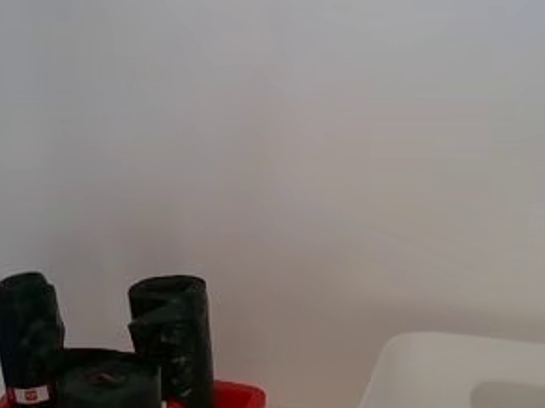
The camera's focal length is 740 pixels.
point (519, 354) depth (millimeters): 474
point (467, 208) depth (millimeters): 532
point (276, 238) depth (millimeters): 577
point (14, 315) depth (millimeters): 441
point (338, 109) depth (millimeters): 537
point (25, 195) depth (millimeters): 621
